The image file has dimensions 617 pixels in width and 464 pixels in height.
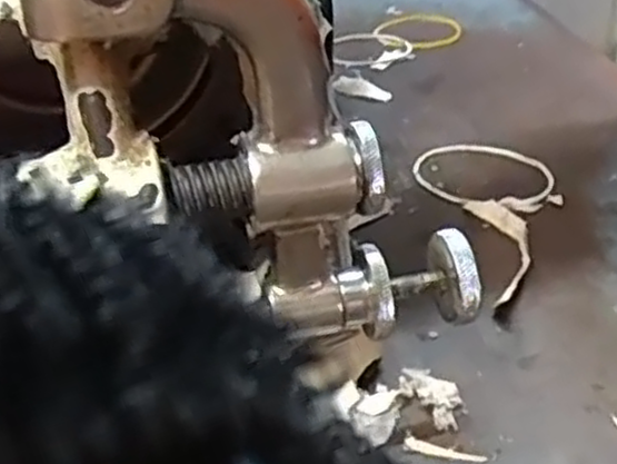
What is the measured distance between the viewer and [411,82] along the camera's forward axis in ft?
1.403

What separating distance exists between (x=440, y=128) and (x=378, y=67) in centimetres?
8.3

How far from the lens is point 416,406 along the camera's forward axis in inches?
8.92

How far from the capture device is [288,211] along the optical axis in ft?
0.622

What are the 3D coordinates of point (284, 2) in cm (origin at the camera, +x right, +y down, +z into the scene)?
(-0.5, -4.6, 16.8)

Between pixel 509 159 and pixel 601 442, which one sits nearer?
pixel 601 442

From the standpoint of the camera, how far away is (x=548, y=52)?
451 millimetres

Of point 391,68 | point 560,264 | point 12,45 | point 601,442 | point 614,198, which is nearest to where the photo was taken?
point 12,45

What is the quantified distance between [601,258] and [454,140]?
0.341ft

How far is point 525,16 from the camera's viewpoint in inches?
20.04

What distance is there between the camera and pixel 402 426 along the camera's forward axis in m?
0.221

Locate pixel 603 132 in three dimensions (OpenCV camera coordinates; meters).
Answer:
(0.130, -0.044, 0.366)

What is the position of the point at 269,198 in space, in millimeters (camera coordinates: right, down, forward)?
(-9, -7, 189)

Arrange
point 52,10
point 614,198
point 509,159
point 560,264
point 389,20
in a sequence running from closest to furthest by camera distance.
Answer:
1. point 52,10
2. point 560,264
3. point 614,198
4. point 509,159
5. point 389,20

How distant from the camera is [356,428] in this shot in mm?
218

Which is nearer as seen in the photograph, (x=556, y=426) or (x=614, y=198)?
(x=556, y=426)

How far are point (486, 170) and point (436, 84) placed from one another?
9.6cm

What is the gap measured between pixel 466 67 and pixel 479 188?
13.7cm

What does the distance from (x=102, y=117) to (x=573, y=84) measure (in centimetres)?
30.5

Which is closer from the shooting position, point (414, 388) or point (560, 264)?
point (414, 388)

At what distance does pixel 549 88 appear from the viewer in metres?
0.414

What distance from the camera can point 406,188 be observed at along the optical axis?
338 mm

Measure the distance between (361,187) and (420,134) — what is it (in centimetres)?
19.2
